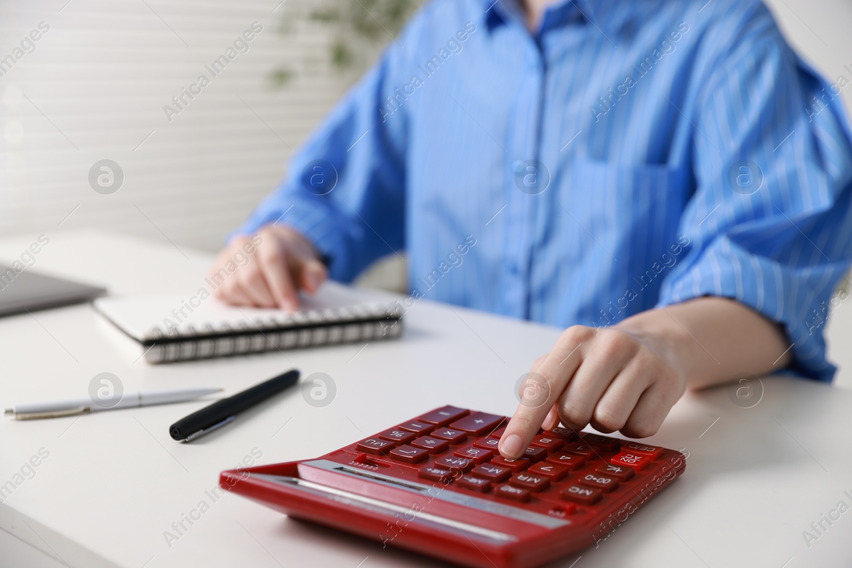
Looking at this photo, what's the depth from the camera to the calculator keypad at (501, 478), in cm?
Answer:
48.4 cm
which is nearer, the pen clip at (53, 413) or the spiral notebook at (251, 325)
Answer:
the pen clip
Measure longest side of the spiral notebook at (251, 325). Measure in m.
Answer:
0.200 m
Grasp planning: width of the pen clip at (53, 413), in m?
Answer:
0.004 m
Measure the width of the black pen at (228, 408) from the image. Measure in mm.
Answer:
11 mm
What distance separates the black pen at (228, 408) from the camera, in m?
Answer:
0.586 m
